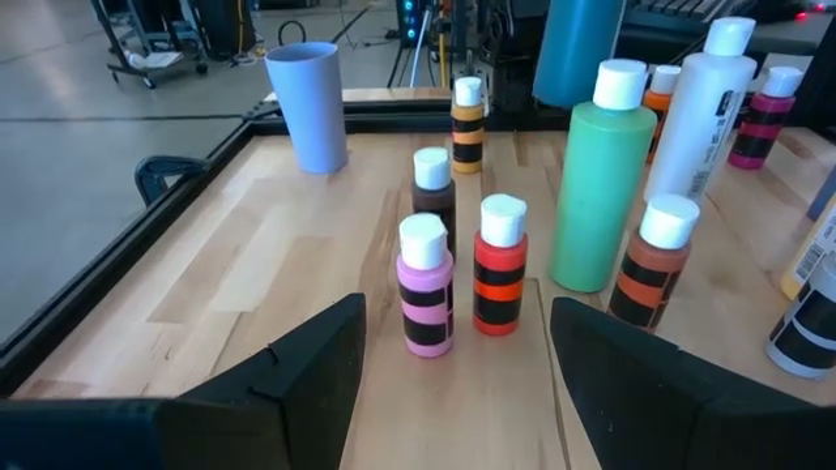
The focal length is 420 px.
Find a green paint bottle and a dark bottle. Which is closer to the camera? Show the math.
Green paint bottle: pixel (614, 124), depth ≈ 25.4 cm
Dark bottle: pixel (434, 184), depth ≈ 30.7 cm
Comparison: 25.4 < 30.7
Closer to the camera: green paint bottle
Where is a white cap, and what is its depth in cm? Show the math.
Position in the image: (622, 72)
Edge pixels: (615, 109), (625, 59)
Size in pixels = √((625 − 615)² + (109 − 59)²) = 51 px
True size ≈ 3.2 cm
Depth = focal length × true size ÷ size in pixels = 420 × 3.2 ÷ 51 = 26.4 cm
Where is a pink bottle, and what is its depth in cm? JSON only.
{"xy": [773, 102], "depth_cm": 41.2}
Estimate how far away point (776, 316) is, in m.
0.30
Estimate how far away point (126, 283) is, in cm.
36.4
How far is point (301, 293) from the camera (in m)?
0.34
